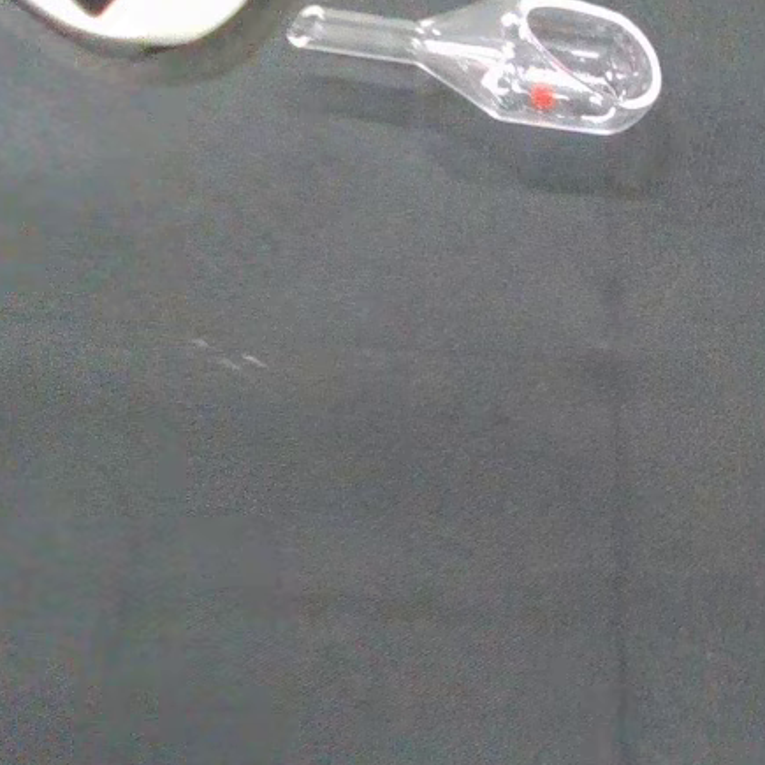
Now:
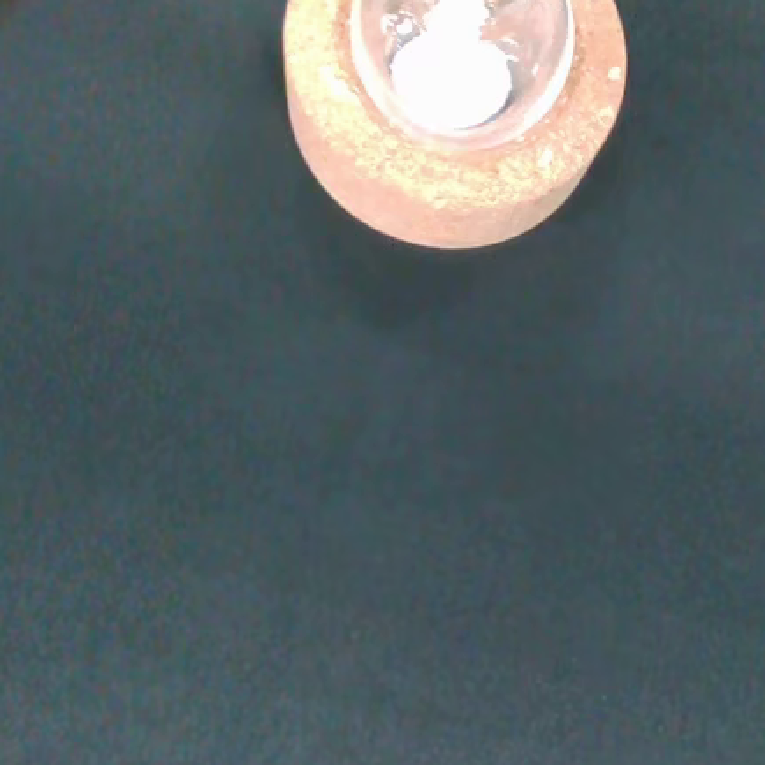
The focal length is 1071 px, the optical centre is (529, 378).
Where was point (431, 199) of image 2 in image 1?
out of view
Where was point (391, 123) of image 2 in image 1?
out of view
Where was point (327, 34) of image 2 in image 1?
out of view
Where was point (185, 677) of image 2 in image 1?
out of view
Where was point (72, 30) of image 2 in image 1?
out of view
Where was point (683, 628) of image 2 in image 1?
out of view
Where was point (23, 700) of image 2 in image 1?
out of view
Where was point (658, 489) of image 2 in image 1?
out of view
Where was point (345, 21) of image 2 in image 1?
out of view
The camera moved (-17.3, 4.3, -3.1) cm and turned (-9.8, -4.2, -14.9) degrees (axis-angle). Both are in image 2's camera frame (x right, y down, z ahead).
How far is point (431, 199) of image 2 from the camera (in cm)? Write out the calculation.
Match in image 1: out of view, so can't triangulate
Depth by eye ≈ 23.6 cm
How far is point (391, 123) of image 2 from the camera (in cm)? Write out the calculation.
Match in image 1: out of view, so can't triangulate
Depth by eye ≈ 23.5 cm
